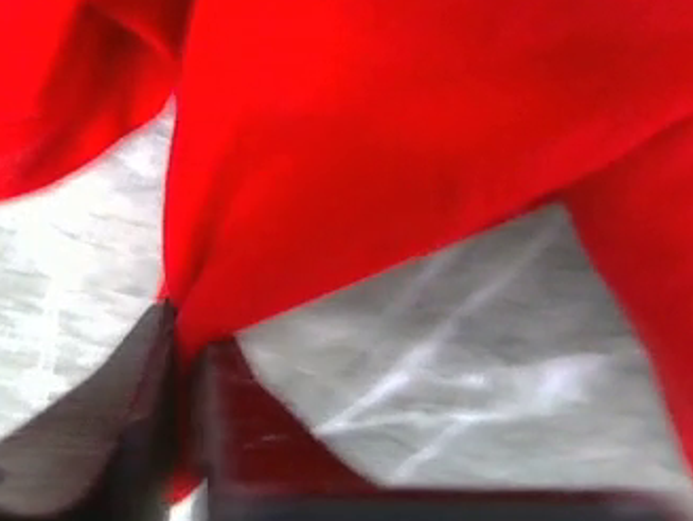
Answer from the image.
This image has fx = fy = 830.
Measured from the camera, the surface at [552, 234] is 17.1 cm away.
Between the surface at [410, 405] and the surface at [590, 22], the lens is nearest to the surface at [590, 22].
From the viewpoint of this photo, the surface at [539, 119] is 14.0 cm away.
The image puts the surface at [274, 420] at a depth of 9.4 cm.
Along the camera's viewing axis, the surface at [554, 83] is 14.0 cm out.
